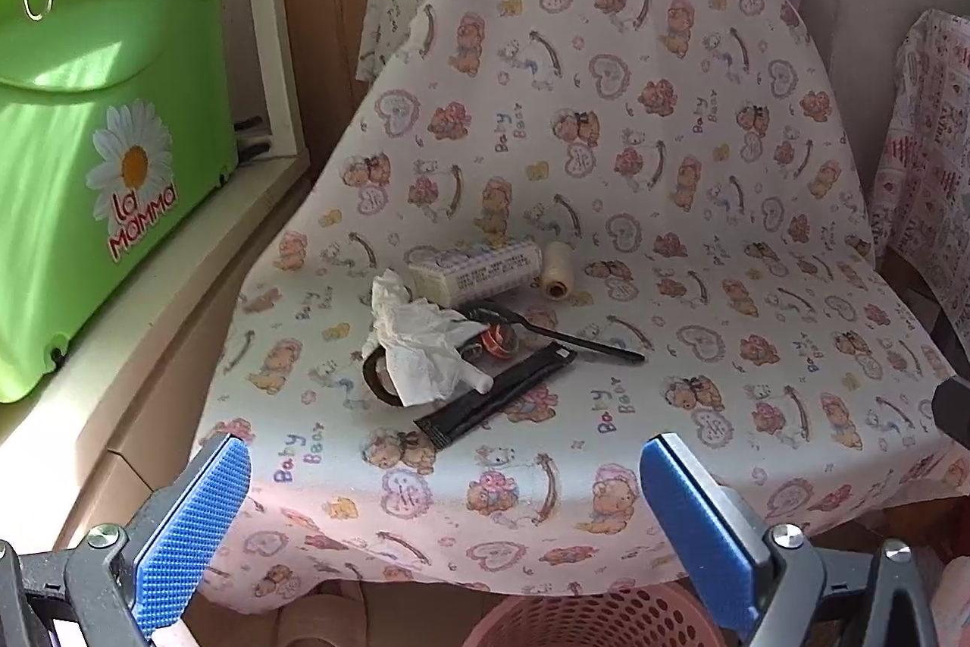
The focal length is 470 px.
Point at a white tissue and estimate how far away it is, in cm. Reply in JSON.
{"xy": [418, 337], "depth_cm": 24.8}
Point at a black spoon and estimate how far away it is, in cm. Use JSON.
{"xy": [486, 312], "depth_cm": 28.4}
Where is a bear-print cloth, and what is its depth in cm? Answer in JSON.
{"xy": [587, 56], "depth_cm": 30.6}
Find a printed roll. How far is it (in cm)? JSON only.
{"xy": [558, 258], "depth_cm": 32.3}
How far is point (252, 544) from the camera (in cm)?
26.9
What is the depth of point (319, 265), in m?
0.37
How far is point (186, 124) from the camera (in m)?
0.38
